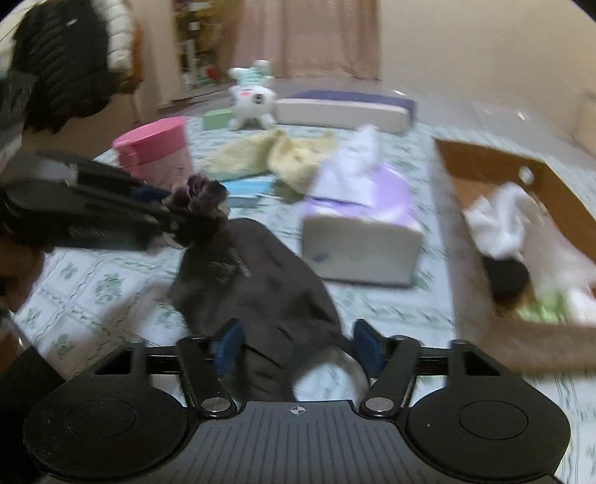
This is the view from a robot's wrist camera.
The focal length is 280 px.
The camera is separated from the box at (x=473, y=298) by 6.4 inches.
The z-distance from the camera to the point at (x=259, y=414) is 2.3 inches.
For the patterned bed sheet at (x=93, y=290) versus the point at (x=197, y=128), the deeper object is the point at (x=197, y=128).
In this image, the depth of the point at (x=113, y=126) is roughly 50.8 inches.
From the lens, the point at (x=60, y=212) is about 3.3 inches away.
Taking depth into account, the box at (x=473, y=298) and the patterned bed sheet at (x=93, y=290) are 14.1 inches apart.
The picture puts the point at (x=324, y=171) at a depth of 9.1 inches.
